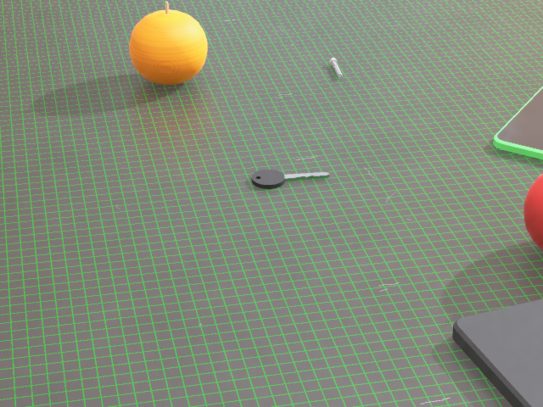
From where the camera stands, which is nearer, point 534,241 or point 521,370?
point 521,370

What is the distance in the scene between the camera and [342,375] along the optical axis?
2.285ft

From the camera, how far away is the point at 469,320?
724mm

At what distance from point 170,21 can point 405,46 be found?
0.24 metres

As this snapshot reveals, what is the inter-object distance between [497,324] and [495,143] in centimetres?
25.9

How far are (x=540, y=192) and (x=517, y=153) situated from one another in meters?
0.16

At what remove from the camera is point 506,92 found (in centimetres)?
104.0

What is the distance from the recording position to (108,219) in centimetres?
85.0

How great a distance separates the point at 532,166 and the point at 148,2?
0.48 metres

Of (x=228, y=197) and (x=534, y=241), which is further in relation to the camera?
(x=228, y=197)

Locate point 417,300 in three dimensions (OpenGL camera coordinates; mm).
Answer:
(91, -61, -763)

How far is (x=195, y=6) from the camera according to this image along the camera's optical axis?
4.004 feet

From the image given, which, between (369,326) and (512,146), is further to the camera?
(512,146)

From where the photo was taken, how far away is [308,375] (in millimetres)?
696

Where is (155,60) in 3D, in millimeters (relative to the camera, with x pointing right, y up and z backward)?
(-96, 119, -1016)

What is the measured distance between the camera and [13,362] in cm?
70.6

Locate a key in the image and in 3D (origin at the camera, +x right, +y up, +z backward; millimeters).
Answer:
(279, 179), at (6, 18, -895)

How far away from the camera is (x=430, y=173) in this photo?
912 millimetres
